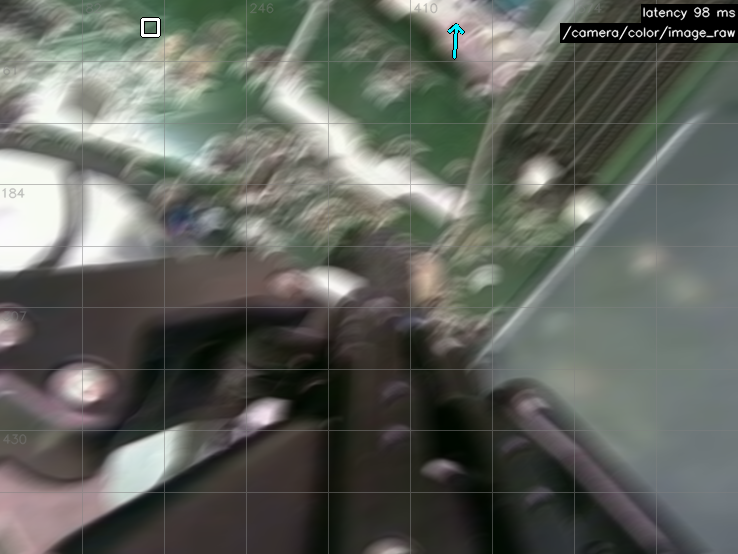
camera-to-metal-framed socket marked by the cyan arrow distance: 19.0 cm
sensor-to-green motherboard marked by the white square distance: 18.3 cm
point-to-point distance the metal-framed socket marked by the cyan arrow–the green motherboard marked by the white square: 9.3 cm
